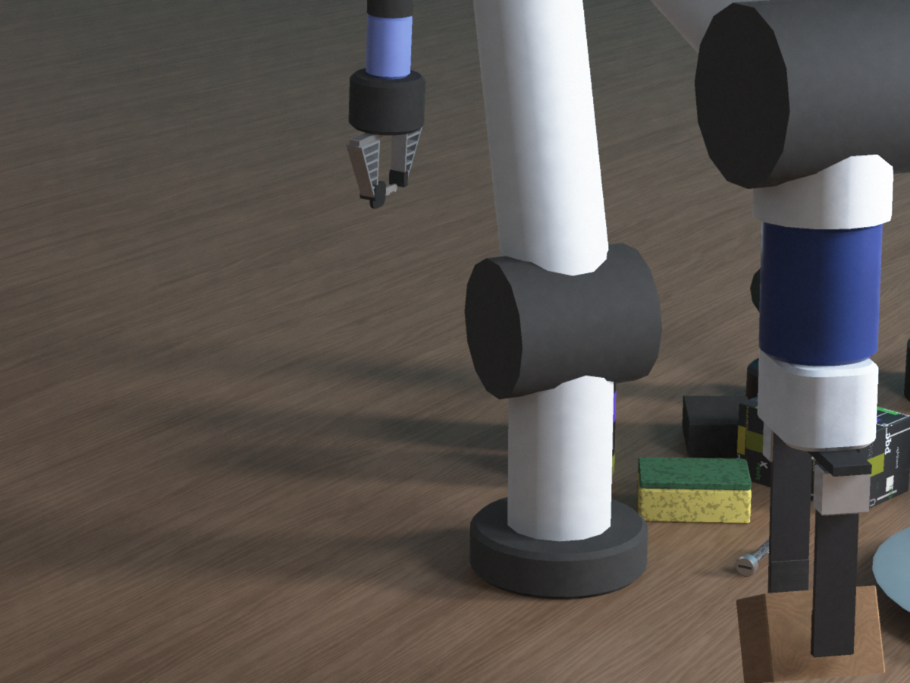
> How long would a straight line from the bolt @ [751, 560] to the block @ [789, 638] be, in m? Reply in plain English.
The distance is about 0.33 meters.
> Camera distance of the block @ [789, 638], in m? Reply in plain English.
It's about 1.19 meters away.
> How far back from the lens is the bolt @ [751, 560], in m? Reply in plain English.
The bolt @ [751, 560] sits about 1.51 meters away.
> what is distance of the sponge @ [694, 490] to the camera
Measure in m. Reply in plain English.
Its depth is about 1.61 meters.
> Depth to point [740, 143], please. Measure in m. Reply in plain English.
1.13 meters.
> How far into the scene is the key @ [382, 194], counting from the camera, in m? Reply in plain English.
About 2.04 meters.
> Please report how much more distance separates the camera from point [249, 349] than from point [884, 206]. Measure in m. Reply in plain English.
Point [249, 349] is 0.92 meters farther back.
